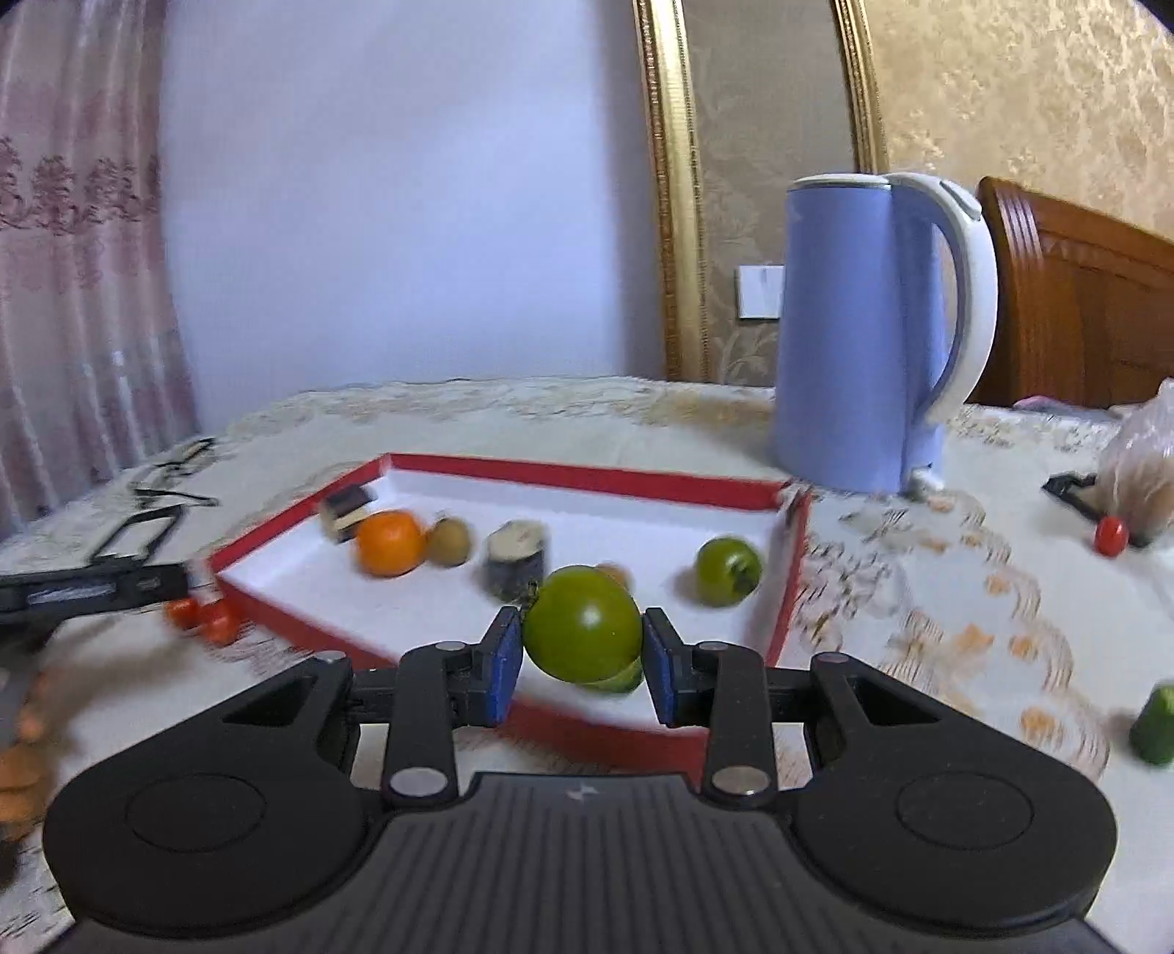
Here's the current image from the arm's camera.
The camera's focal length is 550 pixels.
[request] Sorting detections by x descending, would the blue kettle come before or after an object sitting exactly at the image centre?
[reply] before
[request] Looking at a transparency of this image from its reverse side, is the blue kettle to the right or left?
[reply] left
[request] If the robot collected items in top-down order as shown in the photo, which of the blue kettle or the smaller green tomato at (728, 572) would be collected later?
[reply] the smaller green tomato
